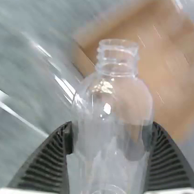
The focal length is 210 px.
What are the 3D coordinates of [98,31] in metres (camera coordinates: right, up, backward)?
(0.002, 0.088, -0.285)

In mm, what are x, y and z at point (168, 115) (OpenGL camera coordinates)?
(100, -26, -284)

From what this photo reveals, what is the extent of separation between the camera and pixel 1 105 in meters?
0.248

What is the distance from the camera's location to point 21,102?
25.3cm

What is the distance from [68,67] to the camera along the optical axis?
0.273 m

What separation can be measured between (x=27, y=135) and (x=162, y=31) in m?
0.237

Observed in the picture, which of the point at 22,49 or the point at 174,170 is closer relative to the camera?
the point at 174,170

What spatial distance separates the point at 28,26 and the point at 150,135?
0.220 meters

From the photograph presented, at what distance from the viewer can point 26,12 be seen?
0.906 feet

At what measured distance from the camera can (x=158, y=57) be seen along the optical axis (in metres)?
0.302

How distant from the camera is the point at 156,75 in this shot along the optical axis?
0.296 metres

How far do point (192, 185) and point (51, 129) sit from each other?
0.194 meters

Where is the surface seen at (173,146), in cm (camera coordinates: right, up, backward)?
(3.9, -2.6, -10.5)

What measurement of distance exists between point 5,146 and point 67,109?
0.248 ft

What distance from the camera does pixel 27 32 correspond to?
271mm

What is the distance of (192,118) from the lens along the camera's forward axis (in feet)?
0.939

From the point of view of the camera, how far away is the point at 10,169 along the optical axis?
236 millimetres

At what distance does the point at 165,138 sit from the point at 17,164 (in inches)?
7.16

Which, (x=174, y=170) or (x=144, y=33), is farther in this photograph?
(x=144, y=33)

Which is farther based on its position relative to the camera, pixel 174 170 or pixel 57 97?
pixel 57 97

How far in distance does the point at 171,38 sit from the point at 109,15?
100 millimetres
